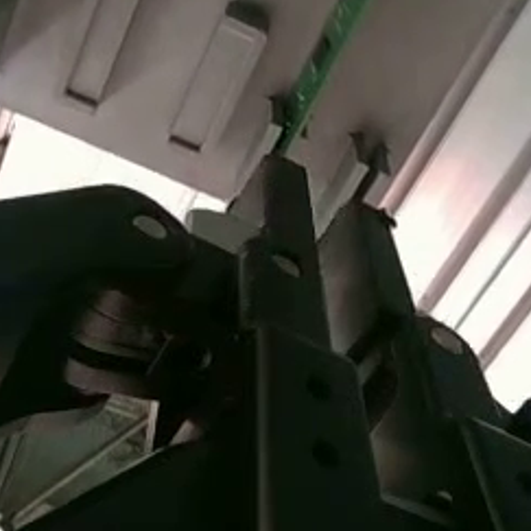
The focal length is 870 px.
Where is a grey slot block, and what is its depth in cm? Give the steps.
Pixel: (219, 81)
Edges: (186, 150), (252, 12)
Apparent span = √((252 - 186)² + (150 - 12)²) = 153 px
Actual span ≈ 5.8 cm
Depth = focal length × actual span / apparent span = 870 × 5.8 / 153 = 33.0 cm
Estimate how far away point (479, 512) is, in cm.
9.0
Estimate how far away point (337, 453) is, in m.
0.086
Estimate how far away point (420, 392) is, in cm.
11.5
